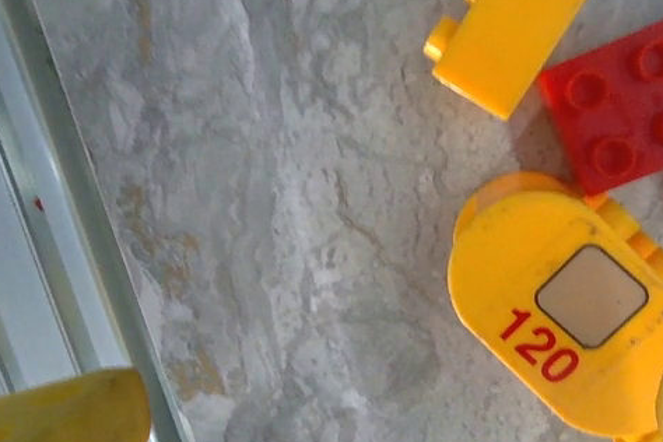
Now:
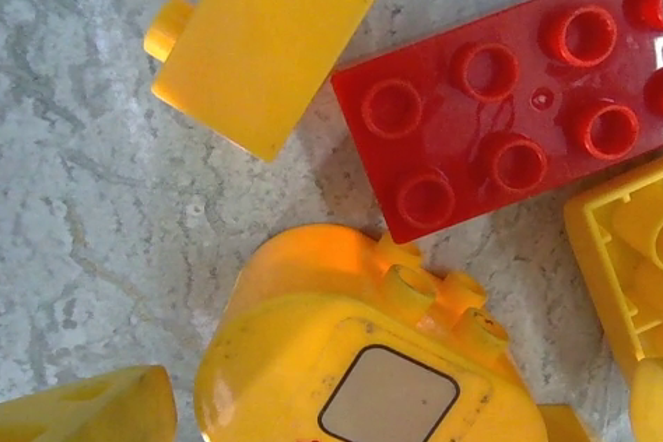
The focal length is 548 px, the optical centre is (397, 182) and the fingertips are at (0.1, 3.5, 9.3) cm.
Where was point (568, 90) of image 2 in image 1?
out of view
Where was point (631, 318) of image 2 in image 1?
out of view
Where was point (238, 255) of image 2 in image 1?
[455, 214]
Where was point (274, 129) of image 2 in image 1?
[509, 96]
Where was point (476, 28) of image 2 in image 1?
[648, 31]
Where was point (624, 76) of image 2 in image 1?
out of view
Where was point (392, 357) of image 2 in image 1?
[603, 258]
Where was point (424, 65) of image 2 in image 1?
[609, 59]
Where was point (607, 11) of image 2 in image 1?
out of view
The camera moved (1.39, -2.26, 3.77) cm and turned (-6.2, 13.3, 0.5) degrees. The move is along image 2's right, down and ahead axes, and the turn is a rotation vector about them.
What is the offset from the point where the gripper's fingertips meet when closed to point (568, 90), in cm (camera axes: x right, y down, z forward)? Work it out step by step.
In image 1: out of view, so can't triangulate
Depth ≈ 8.8 cm
Right of the camera = (x - centre x) × depth / focal length = (568 - 397) × 8.8 / 548 = 2.7 cm
Down from the camera = (y - centre y) × depth / focal length = (90 - 182) × 8.8 / 548 = -1.5 cm
From the fingertips = (right, down, depth) - fingertips = (2.7, -1.5, 8.8) - (0.1, 3.5, 9.3) = (2.6, -5.0, -0.5) cm
If I closed now, would that point be between the fingertips? no
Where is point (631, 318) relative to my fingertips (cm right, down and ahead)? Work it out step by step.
In image 1: out of view, so can't triangulate
Depth ≈ 9.9 cm
Right of the camera = (x - centre x) × depth / focal length = (631 - 397) × 9.9 / 548 = 4.2 cm
Down from the camera = (y - centre y) × depth / focal length = (318 - 182) × 9.9 / 548 = 2.5 cm
From the fingertips = (right, down, depth) - fingertips = (4.2, 2.5, 9.9) - (0.1, 3.5, 9.3) = (4.1, -1.0, 0.6) cm
If I closed now, would that point be between the fingertips? maybe
